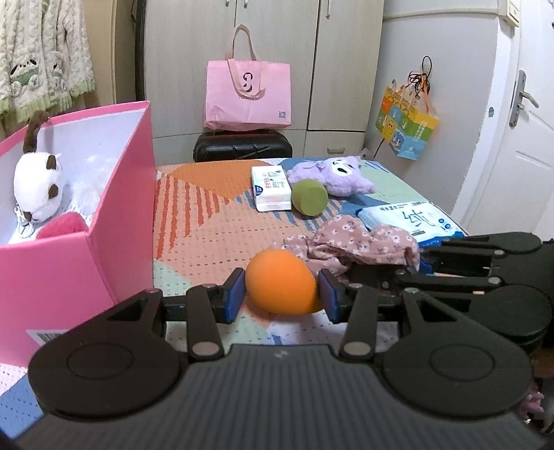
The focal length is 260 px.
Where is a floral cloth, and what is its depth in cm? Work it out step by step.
Position in the image: (343, 241)
Opposite edges: (342, 215), (346, 270)
Size in pixels = √((346 - 342)² + (270 - 215)²) = 55 px
Actual size ≈ 3.7 cm
Distance = focal length × actual size / size in pixels = 260 × 3.7 / 55 = 17.5 cm
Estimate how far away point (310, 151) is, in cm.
121.1
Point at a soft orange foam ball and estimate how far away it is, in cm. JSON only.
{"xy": [281, 285], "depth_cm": 13.8}
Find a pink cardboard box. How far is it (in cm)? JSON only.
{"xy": [79, 269], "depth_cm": 7.2}
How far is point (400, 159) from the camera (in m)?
1.026
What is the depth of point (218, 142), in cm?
86.7
